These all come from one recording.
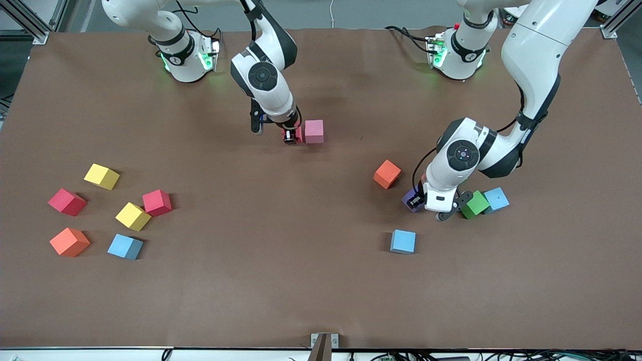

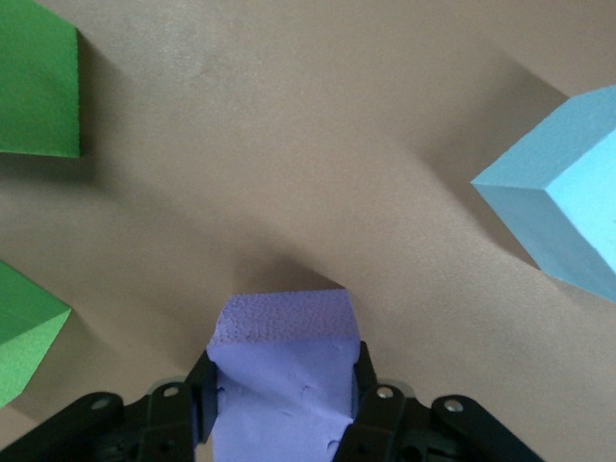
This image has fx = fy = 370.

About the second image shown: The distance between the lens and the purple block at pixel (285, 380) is 13.5 cm.
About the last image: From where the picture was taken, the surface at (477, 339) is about 19.6 cm away.
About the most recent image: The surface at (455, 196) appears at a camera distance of 18.3 cm.
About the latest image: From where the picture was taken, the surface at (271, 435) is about 13.7 cm away.
